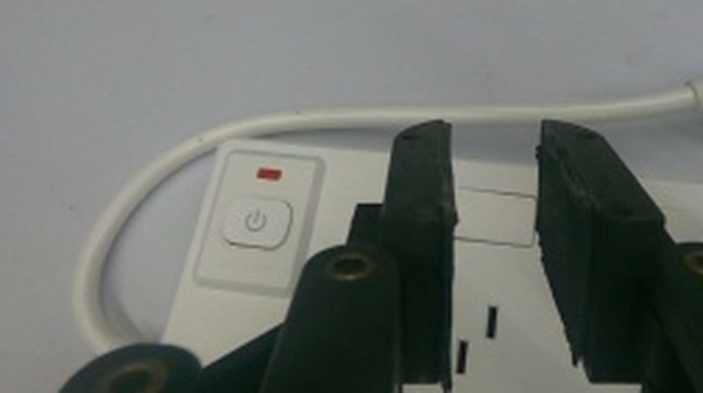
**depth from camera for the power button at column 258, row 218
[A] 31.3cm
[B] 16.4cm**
[B]

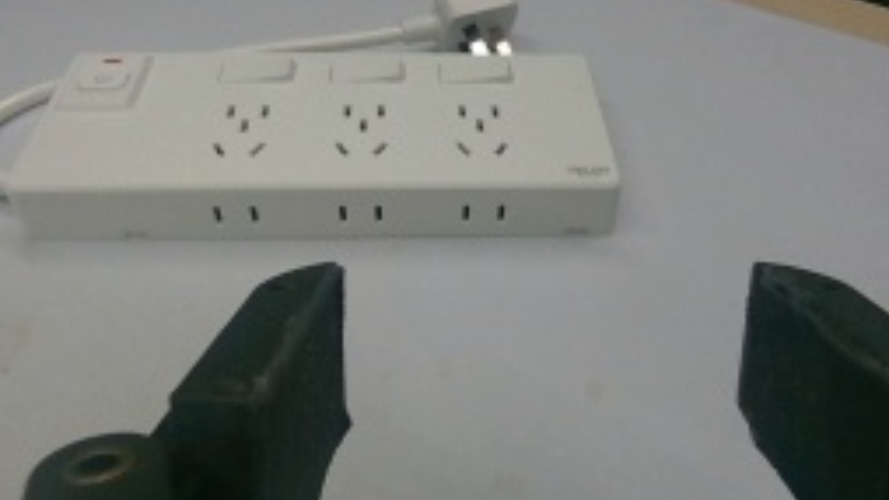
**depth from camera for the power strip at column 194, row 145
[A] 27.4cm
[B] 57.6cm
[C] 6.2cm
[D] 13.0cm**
[A]

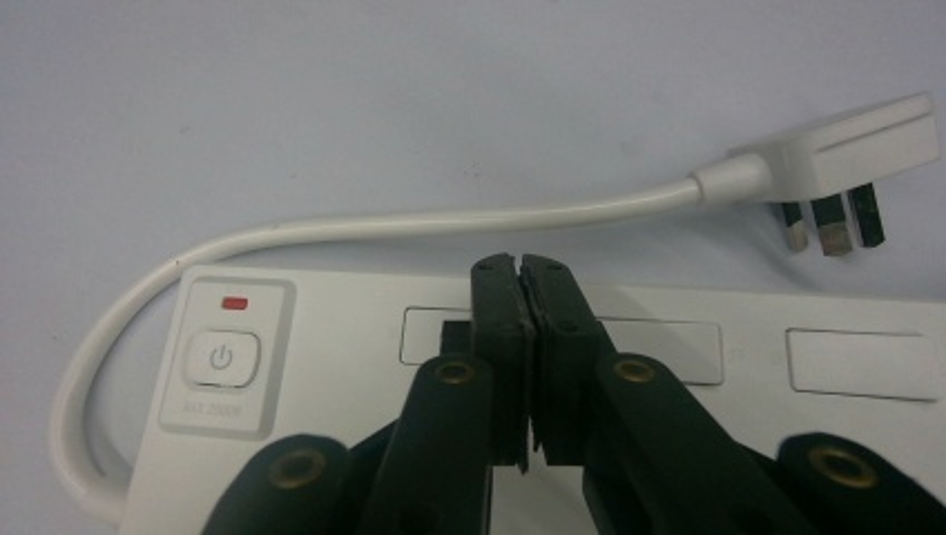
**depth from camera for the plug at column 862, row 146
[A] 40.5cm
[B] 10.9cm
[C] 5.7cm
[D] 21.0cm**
[B]

